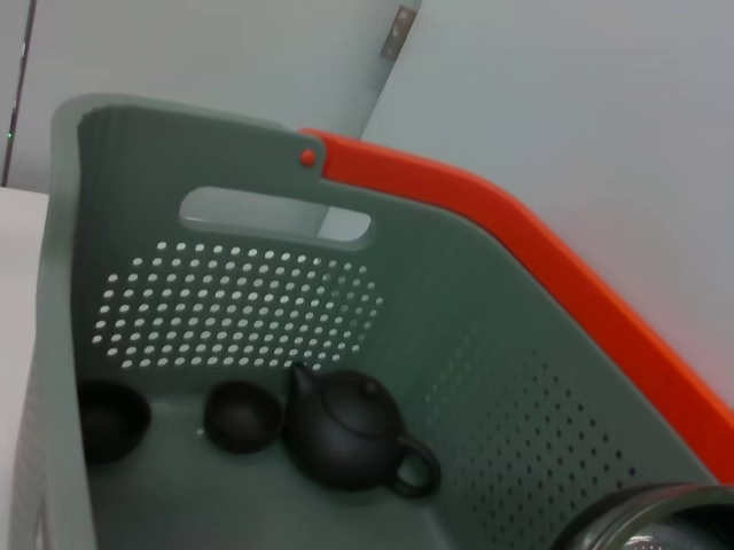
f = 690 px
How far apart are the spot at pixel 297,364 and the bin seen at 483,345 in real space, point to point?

About 11.6 cm, straight-line.

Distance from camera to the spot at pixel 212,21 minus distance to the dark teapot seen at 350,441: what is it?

11.6 cm, approximately.

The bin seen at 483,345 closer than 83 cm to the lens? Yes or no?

Yes

